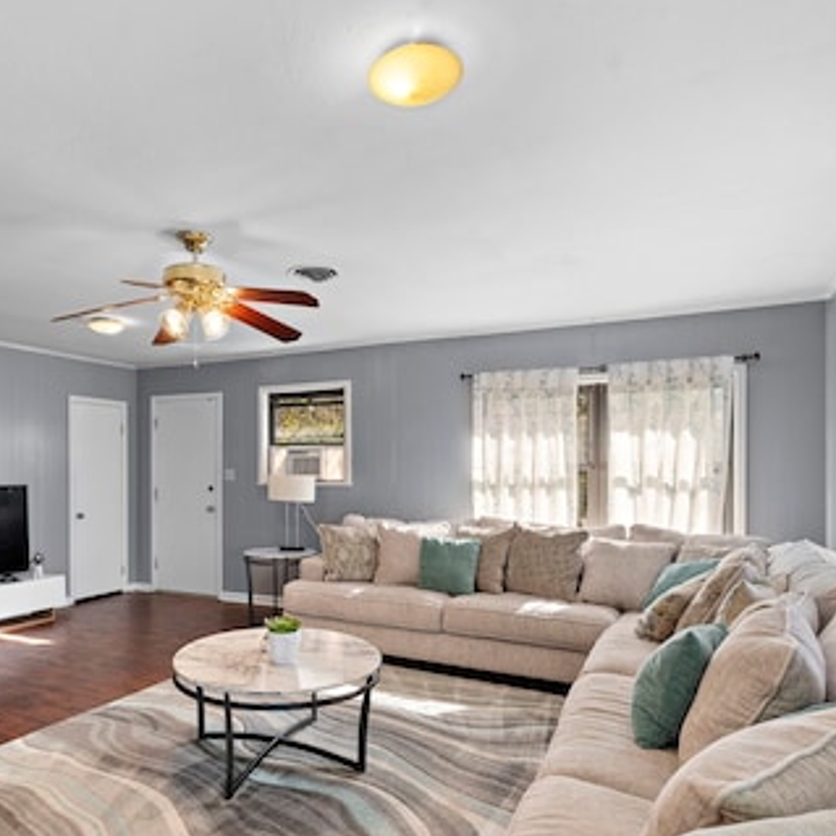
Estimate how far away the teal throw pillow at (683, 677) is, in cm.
203.5
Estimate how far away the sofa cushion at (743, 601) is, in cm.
252.2
